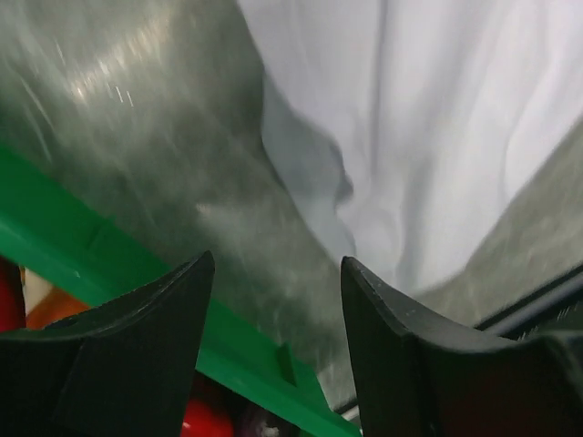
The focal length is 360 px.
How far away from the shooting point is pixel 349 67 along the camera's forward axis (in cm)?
16.6

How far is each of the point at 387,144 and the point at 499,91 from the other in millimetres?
66

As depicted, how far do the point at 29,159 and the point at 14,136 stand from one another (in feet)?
0.036

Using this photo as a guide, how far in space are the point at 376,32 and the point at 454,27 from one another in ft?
0.129

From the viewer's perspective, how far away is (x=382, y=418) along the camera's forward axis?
0.278 feet

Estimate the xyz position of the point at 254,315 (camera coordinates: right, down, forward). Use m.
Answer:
(-0.022, 0.057, 0.216)

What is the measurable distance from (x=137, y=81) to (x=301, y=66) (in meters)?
0.072

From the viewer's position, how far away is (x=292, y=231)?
19.7cm

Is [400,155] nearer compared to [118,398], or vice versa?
[118,398]

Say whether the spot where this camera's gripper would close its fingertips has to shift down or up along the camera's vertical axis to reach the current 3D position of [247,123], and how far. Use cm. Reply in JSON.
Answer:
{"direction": "up", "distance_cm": 6.3}

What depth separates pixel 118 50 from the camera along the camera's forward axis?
144 mm

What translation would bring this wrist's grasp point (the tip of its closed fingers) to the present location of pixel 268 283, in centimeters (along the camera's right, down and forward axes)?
(-0.7, 1.9, 5.9)

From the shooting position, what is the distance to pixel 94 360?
62 millimetres

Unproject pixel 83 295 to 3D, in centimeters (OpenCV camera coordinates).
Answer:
(-7.7, 2.8, 13.2)

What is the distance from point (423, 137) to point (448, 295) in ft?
0.382

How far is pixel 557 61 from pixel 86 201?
0.249 m

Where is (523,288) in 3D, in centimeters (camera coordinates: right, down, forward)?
(16.9, 4.9, 25.6)

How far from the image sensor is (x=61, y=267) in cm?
12.6

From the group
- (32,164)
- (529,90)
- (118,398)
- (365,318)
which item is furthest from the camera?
(529,90)

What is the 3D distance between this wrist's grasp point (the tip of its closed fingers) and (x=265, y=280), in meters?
0.061

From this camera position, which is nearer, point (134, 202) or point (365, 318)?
point (365, 318)

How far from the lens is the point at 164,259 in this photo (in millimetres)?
189

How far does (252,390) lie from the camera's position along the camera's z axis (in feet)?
0.520

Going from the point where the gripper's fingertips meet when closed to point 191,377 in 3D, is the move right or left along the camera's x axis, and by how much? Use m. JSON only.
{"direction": "left", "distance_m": 0.028}

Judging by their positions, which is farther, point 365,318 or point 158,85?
point 158,85

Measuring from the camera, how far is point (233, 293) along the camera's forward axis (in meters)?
0.206

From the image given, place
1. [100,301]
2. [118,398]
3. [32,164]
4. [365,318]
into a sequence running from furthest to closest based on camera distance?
[32,164], [100,301], [365,318], [118,398]
